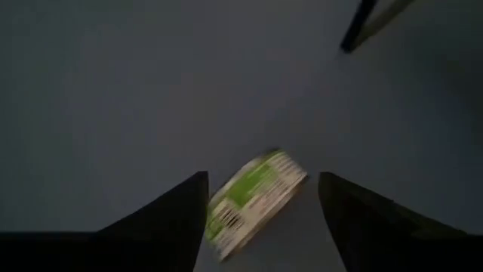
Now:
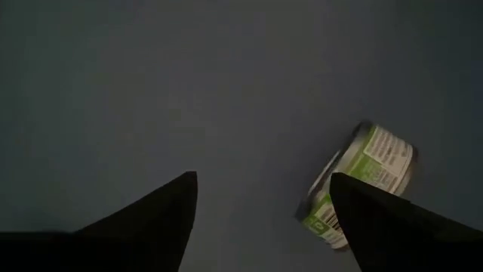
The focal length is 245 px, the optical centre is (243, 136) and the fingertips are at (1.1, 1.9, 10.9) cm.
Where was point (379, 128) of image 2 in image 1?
[284, 153]
